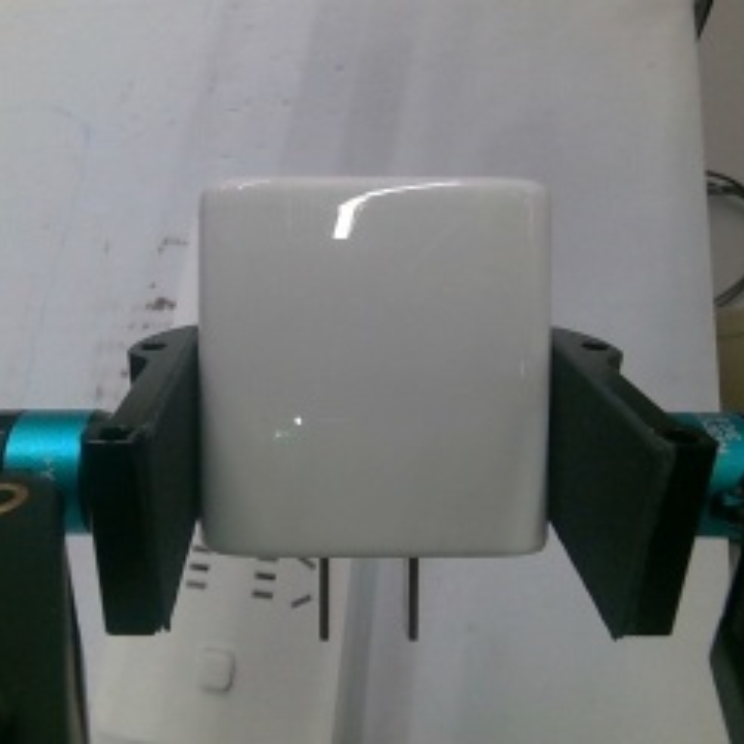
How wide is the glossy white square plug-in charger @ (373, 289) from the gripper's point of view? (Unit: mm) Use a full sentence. Side to side, the width of the glossy white square plug-in charger @ (373, 289) is about 49 mm.
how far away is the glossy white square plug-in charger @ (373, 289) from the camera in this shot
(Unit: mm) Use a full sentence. The glossy white square plug-in charger @ (373, 289) sits 95 mm from the camera.
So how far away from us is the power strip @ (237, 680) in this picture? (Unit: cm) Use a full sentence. Along the camera's viewing axis, the power strip @ (237, 680) is 23.0 cm out.
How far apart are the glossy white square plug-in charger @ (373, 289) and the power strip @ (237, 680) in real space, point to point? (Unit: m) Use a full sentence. The Euclidean distance from the glossy white square plug-in charger @ (373, 289) to the power strip @ (237, 680) measures 0.182 m.
